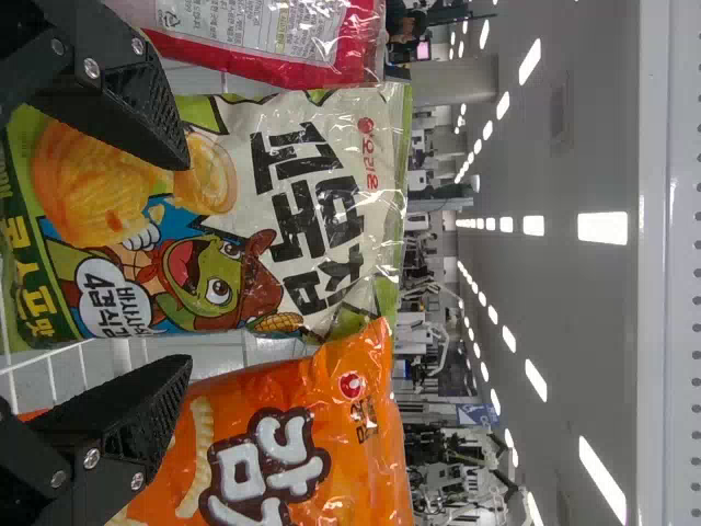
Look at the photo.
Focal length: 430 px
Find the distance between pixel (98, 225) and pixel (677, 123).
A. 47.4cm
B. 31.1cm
B. 31.1cm
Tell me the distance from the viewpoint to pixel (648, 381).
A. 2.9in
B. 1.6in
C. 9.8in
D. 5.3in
C. 9.8in
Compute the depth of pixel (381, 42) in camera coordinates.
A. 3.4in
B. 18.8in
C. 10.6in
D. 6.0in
C. 10.6in
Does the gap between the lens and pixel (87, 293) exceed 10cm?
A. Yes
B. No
A. Yes
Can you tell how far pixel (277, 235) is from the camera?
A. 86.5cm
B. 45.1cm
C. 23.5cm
C. 23.5cm
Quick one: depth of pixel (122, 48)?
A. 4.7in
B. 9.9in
A. 4.7in
